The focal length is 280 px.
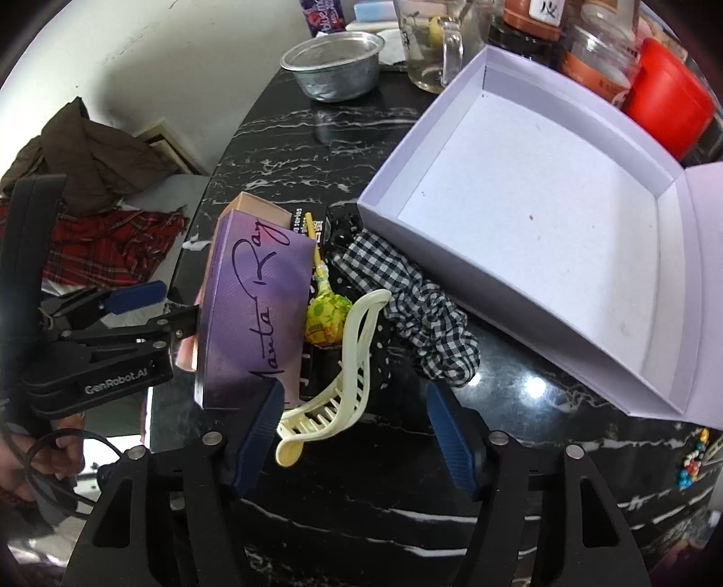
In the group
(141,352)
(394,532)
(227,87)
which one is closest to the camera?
(141,352)

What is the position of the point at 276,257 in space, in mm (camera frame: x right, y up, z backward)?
(-40, 25, -133)

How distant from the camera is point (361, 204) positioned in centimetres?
11.8

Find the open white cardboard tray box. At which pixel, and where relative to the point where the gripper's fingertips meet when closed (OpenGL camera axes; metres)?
(533, 217), offset (0.120, 0.098, -0.025)

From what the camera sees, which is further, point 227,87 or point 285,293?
point 227,87

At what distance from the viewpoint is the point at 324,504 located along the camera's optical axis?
14.0 cm

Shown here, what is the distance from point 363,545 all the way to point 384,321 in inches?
5.71

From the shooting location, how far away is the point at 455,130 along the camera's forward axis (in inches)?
7.04

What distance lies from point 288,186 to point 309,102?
0.388ft

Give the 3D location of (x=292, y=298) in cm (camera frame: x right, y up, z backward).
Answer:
(-3.2, 0.5, -13.7)

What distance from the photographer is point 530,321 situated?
4.46 inches

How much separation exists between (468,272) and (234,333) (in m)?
0.11

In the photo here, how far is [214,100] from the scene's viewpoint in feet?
1.41

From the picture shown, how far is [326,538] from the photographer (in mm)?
133

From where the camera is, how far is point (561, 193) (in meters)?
0.15

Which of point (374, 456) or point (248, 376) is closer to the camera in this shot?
point (248, 376)

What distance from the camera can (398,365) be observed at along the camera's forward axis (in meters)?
0.15

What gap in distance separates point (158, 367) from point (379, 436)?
123 millimetres
